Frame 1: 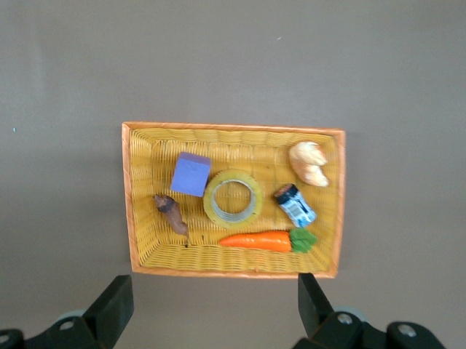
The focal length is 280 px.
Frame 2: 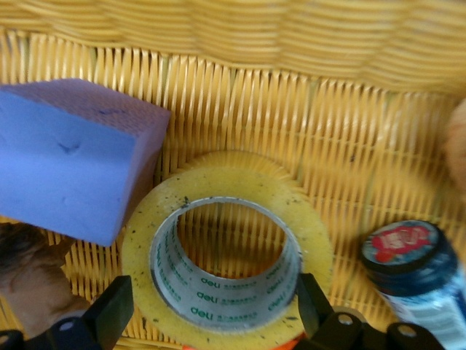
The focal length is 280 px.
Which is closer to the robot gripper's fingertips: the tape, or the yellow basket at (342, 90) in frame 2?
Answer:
The tape
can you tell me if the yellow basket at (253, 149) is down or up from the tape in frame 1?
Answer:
Up
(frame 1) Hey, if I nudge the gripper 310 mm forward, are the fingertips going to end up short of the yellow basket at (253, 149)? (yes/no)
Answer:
Yes
